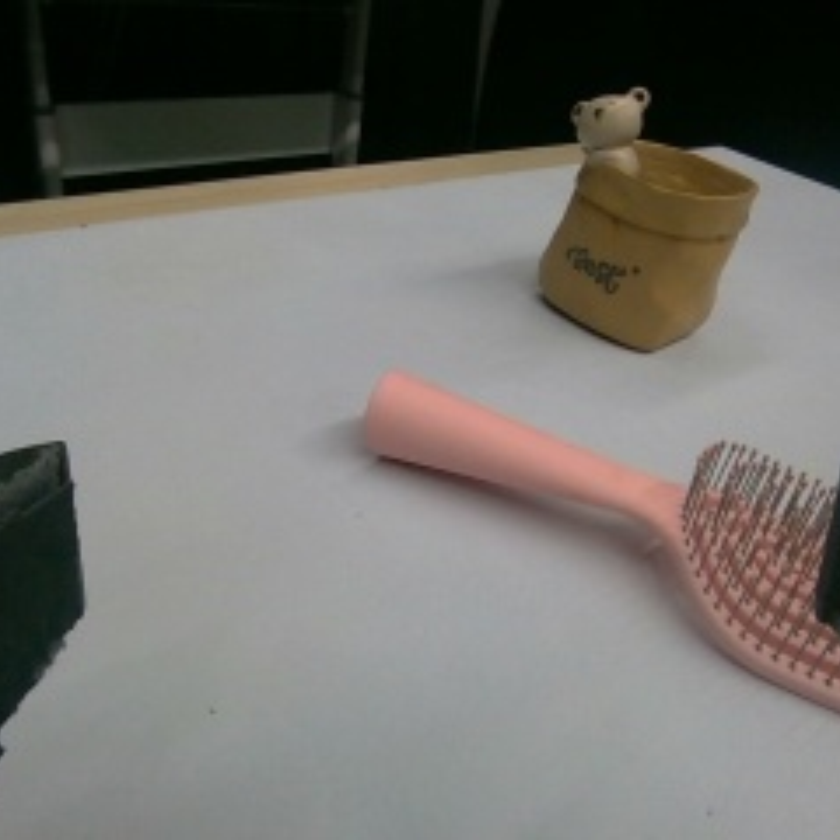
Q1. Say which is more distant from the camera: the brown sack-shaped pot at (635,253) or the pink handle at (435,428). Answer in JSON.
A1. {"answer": "brown sack-shaped pot"}

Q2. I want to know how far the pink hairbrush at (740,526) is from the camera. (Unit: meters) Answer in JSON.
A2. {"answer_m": 0.236}

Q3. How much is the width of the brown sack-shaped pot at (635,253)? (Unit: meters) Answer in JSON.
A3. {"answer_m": 0.075}

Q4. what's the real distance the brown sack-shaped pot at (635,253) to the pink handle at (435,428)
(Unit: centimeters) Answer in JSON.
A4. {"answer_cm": 14.7}

